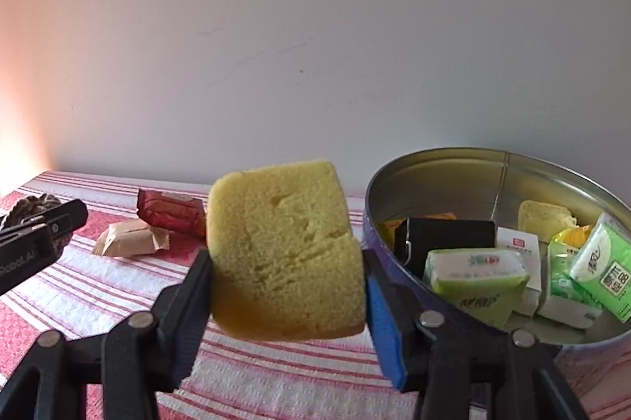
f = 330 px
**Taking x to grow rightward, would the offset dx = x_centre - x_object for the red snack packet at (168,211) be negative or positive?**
positive

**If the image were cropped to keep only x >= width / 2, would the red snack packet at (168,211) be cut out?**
yes

